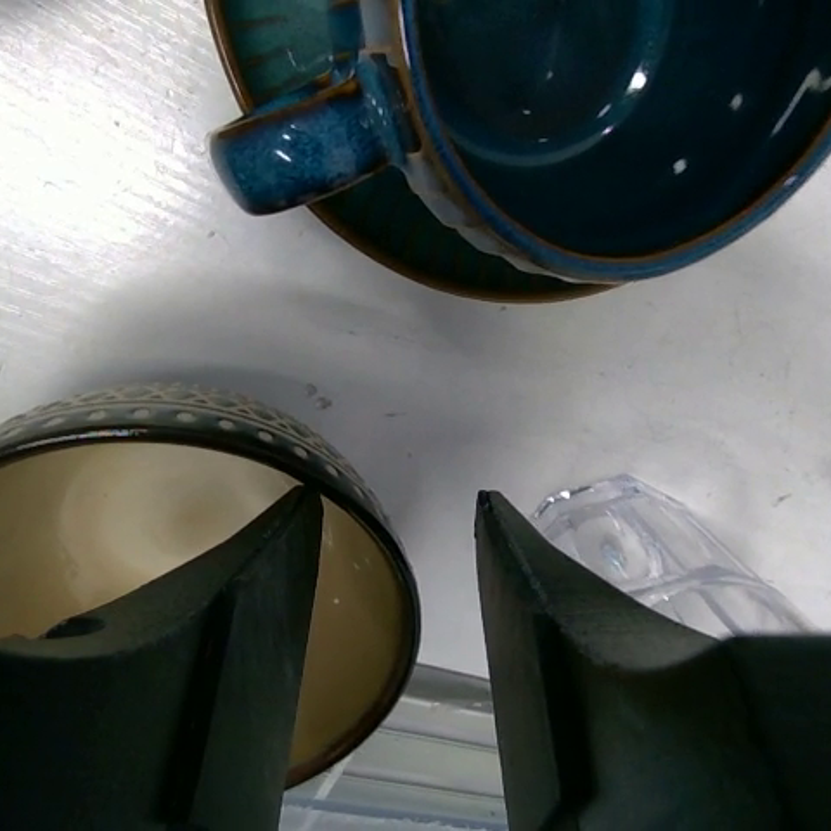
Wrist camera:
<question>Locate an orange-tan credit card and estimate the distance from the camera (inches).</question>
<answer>No orange-tan credit card in view, so I can't say.</answer>
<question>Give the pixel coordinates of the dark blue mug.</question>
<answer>column 617, row 106</answer>
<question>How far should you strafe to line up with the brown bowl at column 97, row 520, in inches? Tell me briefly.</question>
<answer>Maybe 3.1 inches left.</answer>
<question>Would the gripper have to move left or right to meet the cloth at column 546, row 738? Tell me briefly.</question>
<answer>I can't see the cloth here.</answer>
